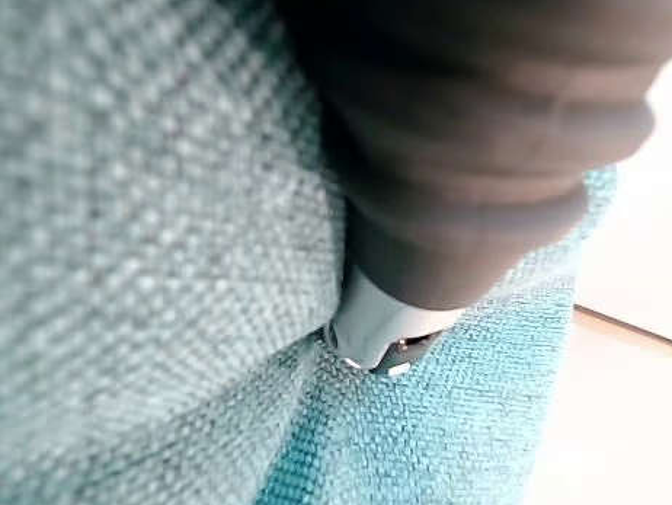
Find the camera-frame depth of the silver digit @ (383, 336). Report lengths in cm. Approx. 8 cm.
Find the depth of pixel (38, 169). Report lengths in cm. Approx. 4 cm.
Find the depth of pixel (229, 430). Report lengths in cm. Approx. 8 cm.
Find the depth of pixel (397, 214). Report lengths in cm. Approx. 7 cm.
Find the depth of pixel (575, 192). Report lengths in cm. Approx. 7 cm.
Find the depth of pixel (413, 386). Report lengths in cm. Approx. 11 cm.
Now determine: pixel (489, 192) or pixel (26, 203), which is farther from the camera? Pixel (489, 192).
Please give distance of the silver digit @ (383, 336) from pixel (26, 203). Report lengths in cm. Approx. 6 cm.
